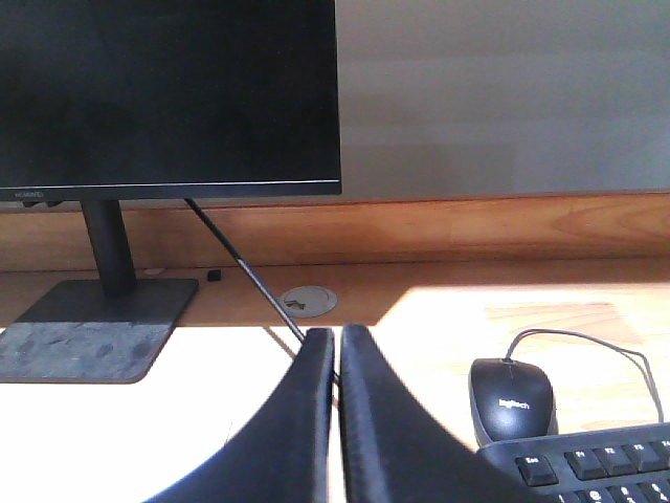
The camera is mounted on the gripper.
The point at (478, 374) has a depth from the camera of 0.43 metres.
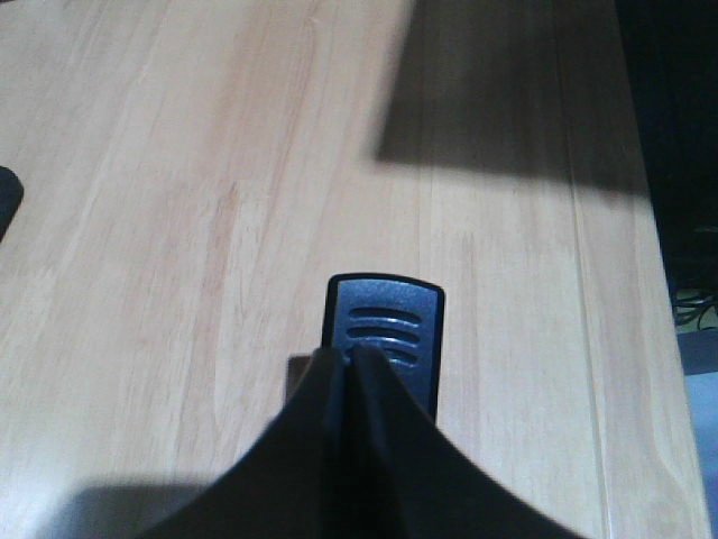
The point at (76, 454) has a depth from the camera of 0.20 metres.
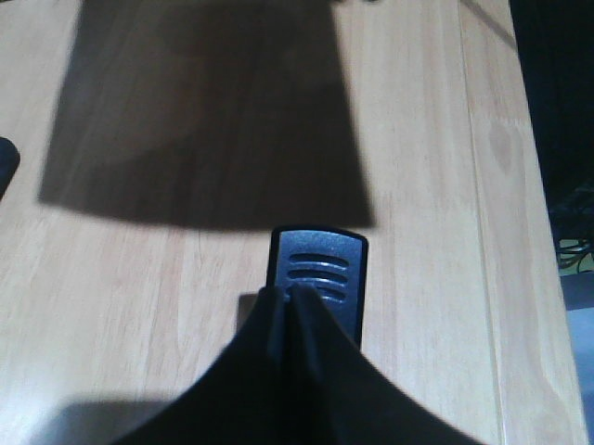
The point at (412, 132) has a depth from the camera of 0.28 metres.
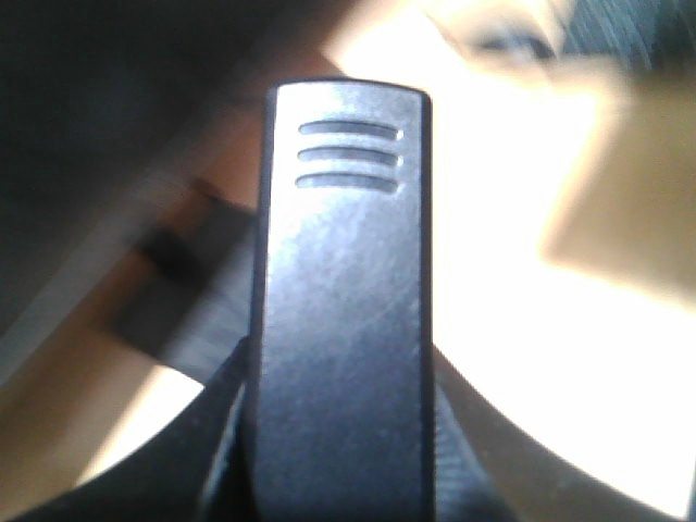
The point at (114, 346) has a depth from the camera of 0.53 metres.
